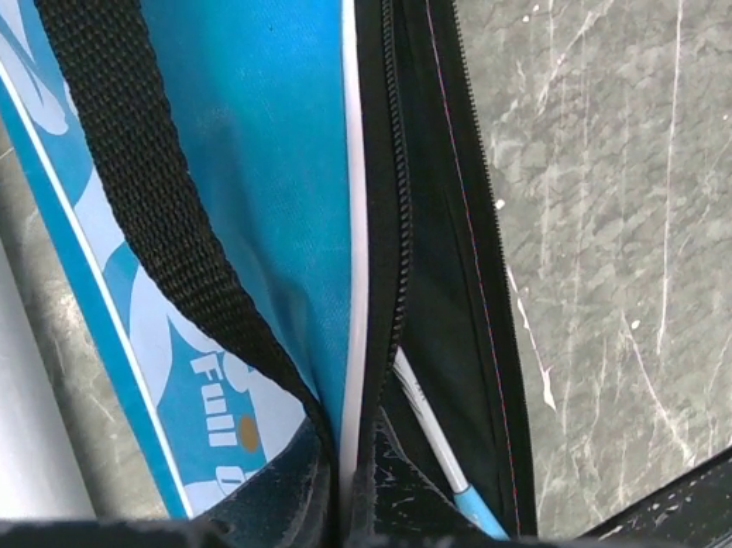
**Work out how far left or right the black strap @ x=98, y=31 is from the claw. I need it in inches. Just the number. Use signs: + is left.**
+1.9

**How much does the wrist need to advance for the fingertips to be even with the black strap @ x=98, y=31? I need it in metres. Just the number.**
0.039

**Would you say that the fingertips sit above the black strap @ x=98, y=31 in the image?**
no

